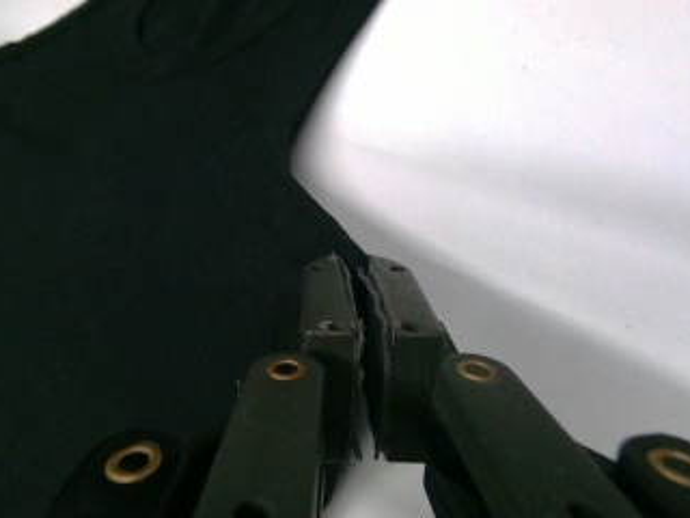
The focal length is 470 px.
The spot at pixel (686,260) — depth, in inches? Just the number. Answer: 4.9
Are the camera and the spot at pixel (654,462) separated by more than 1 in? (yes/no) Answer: yes
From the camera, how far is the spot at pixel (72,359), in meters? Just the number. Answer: 0.160
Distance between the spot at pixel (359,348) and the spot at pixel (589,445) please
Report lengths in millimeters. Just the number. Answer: 66
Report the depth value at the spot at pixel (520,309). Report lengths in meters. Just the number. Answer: 0.129
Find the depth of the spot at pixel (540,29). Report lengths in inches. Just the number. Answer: 6.9
